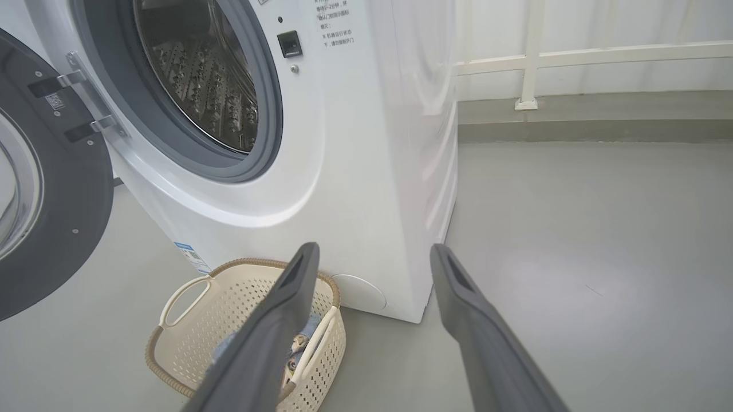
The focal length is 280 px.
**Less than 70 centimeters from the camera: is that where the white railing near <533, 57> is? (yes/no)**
no

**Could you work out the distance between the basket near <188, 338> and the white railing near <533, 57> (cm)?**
about 124.0 centimeters

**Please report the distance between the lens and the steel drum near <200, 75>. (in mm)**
about 608 millimeters

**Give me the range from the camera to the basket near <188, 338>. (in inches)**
about 19.8 inches

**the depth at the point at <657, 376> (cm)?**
about 37.9 centimeters

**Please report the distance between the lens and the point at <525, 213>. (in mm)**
about 699 millimeters

